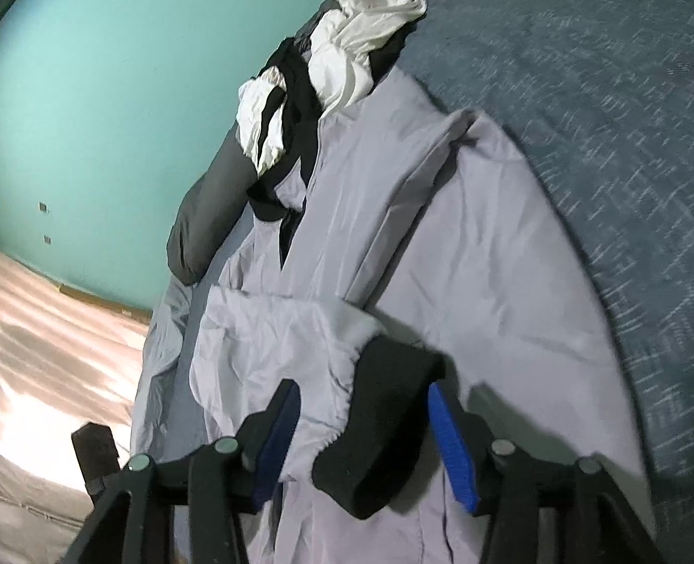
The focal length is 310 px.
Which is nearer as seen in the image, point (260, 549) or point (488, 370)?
point (488, 370)

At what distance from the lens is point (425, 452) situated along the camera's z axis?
125 mm

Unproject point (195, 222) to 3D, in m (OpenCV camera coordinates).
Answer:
(-0.564, -0.230, 1.042)

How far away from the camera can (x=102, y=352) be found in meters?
1.490

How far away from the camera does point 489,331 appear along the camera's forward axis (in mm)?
124

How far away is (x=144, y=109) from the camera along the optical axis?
92.1cm

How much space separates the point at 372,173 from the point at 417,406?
175mm

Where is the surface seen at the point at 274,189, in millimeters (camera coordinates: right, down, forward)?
(-123, -159, 502)

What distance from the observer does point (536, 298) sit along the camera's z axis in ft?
0.361

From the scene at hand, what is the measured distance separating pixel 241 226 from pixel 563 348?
34.69 inches

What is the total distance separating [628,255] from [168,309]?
153.3cm

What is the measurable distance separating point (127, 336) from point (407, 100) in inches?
83.55

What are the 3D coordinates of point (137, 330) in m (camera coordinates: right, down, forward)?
(-1.413, 0.287, 1.723)

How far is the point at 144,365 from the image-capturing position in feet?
4.521

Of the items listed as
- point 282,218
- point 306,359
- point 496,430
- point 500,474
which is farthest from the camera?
point 282,218

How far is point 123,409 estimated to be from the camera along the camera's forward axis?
4.545 feet

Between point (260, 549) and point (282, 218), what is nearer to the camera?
point (260, 549)

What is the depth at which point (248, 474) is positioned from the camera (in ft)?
0.225

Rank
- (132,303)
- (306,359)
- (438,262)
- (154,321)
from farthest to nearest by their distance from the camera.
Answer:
(132,303) > (154,321) > (306,359) > (438,262)

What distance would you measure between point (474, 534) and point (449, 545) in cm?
1.5

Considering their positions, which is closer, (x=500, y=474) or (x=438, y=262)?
(x=500, y=474)

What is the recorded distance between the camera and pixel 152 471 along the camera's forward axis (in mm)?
61

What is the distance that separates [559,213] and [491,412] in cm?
10.4
